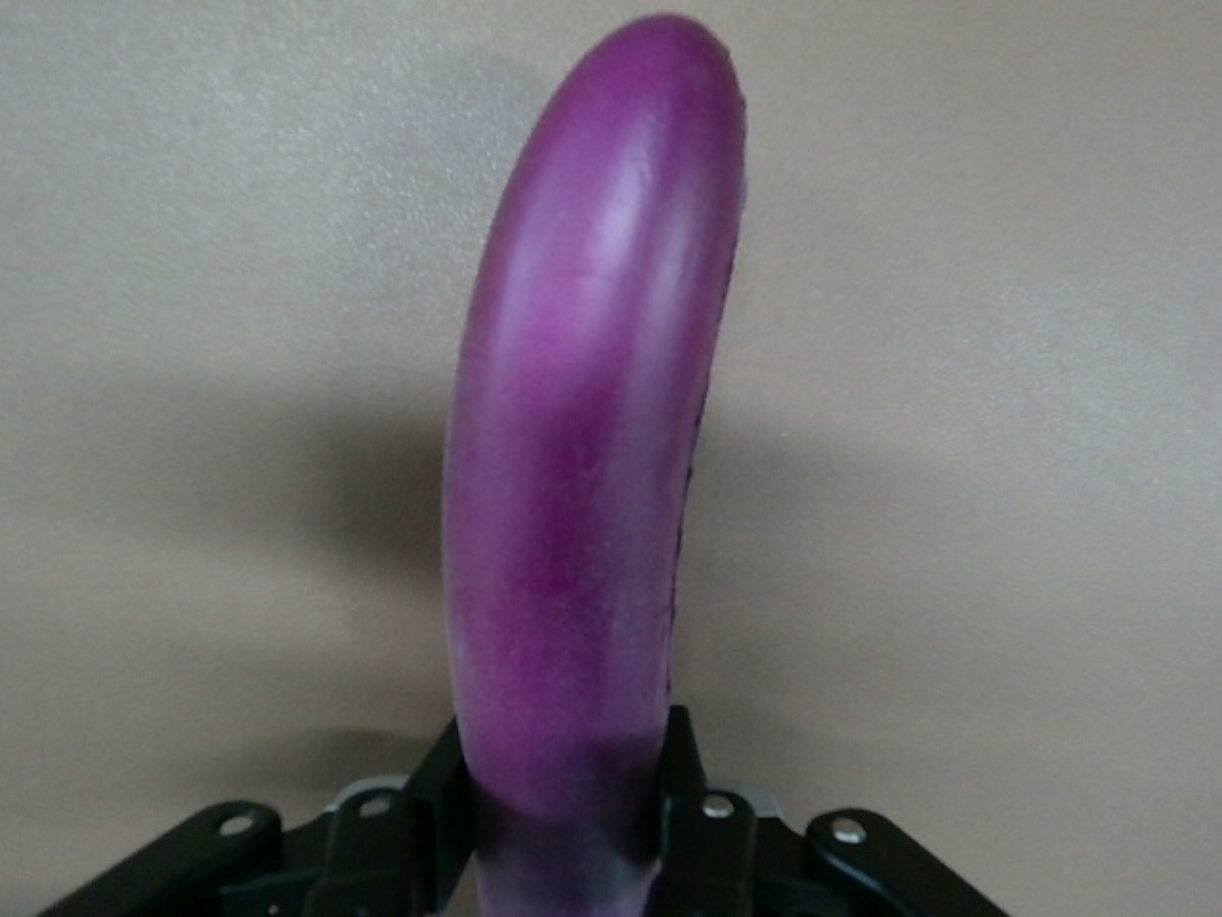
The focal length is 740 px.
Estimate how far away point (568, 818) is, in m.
0.117
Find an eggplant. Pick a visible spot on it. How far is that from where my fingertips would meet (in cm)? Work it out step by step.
Where the fingertips would meet: pixel (570, 746), depth ≈ 16.4 cm
Eggplant: pixel (608, 256), depth ≈ 9.0 cm
Forward = object depth - fingertip depth = 9.0 - 16.4 = -7.4 cm
Right of the fingertips ≈ 0.9 cm
Down from the fingertips ≈ -8.8 cm
Straight-line distance = √(forward² + right² + down²) = √((-7.4)² + 0.9² + (-8.8)²) = 11.5 cm
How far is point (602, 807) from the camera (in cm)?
11.8
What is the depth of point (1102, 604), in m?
0.180
